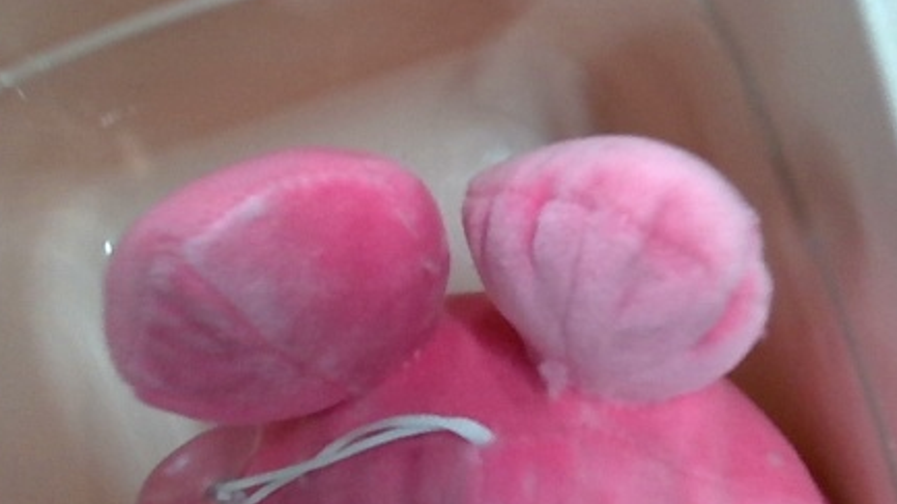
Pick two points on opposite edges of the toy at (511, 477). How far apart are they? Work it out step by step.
Physical size ≈ 15.1 cm
Endpoints: (142, 493), (800, 465)
Apparent size = sqrt((800 - 142)^2 + (493 - 465)^2) = 659 px
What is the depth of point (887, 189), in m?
0.15
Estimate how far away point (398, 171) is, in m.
0.16
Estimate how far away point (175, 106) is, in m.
0.21
